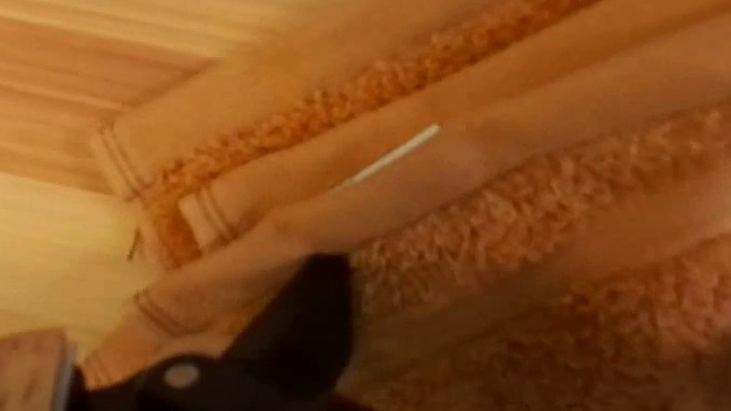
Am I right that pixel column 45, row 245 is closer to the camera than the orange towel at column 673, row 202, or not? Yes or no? No.
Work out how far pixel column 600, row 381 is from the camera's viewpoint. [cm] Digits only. 14
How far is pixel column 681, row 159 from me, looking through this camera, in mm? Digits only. 121
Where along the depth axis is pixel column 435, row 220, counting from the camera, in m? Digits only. 0.13
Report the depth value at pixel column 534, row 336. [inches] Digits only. 5
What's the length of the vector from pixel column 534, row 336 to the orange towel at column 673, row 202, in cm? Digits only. 3
